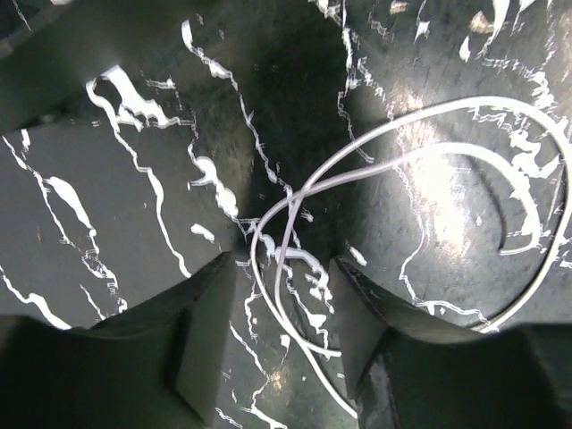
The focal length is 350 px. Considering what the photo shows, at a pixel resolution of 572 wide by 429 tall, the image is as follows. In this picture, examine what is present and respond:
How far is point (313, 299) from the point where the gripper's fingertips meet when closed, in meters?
0.027

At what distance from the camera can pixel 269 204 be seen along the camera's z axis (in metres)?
0.146

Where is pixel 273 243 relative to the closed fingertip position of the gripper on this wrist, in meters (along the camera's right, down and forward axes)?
(-0.004, -0.008, 0.004)

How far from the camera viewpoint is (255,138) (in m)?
0.137

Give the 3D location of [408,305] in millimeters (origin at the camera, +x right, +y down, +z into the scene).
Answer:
(32, 23, 92)

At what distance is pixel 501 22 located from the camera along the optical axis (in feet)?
0.364

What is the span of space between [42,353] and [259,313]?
0.444 feet

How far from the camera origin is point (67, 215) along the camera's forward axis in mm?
163

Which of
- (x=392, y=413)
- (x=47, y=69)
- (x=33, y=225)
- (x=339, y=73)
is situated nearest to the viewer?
(x=392, y=413)

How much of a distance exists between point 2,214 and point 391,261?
7.31 inches

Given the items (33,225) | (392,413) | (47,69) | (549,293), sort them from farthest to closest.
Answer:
(33,225) → (549,293) → (47,69) → (392,413)

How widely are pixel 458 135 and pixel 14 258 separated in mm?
216

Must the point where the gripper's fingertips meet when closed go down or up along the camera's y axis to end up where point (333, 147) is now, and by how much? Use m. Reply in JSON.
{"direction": "up", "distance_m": 0.046}

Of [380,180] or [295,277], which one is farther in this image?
[295,277]

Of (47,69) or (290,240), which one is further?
(290,240)

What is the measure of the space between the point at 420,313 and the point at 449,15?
0.095 meters

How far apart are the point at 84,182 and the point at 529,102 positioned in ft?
0.589

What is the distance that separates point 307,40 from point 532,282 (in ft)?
0.432

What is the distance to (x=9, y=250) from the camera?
0.177 meters

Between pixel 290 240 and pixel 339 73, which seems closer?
pixel 339 73

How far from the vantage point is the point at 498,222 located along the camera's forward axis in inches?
5.35

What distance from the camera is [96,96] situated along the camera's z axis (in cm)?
13.9

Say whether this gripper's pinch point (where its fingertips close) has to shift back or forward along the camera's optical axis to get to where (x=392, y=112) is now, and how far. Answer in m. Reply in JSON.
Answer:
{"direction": "back", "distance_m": 0.023}

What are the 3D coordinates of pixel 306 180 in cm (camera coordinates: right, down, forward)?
(0.8, -1.5, 14.0)

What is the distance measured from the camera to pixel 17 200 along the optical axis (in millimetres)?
164

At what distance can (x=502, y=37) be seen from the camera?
112 mm

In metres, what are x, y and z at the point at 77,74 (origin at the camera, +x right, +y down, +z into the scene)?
(-0.070, -0.048, 0.114)
